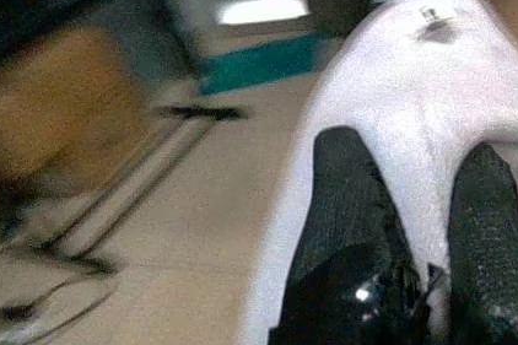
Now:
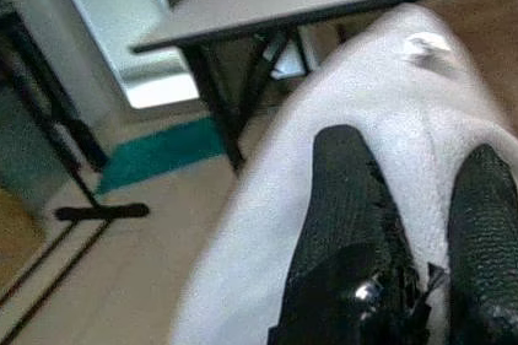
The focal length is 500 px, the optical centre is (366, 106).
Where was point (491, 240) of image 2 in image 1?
on the gripper
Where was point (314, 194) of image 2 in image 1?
on the gripper
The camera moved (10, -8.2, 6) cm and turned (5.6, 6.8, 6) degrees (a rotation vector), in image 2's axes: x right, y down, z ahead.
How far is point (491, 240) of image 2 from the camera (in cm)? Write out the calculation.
In image 1: it moves with the camera, so can't triangulate
Depth ≈ 6.2 cm
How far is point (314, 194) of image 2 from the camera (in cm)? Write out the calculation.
In image 1: it moves with the camera, so can't triangulate
Depth ≈ 7.2 cm
